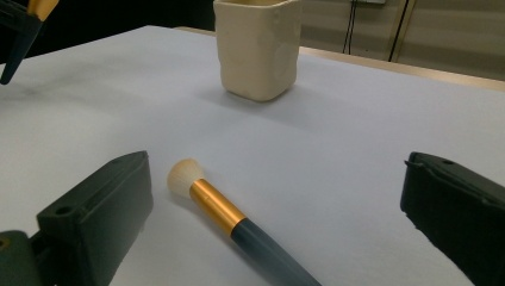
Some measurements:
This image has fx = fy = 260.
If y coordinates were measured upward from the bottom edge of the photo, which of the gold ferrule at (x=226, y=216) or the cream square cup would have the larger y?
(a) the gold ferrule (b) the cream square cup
(b) the cream square cup
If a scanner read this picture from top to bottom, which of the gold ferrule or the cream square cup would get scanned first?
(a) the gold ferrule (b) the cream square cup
(b) the cream square cup
